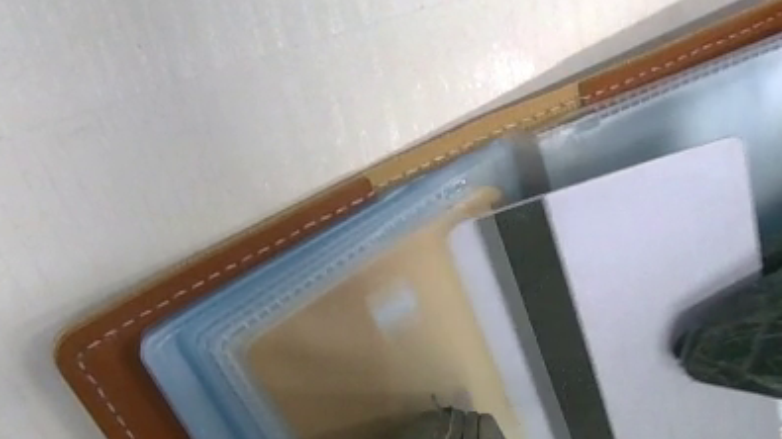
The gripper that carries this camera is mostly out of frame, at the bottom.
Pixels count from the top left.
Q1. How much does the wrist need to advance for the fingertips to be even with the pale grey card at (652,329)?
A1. around 1.7 cm

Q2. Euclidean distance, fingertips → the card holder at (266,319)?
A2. around 4.2 cm

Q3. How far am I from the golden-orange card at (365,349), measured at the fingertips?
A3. around 2.4 cm

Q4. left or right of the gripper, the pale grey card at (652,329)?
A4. right

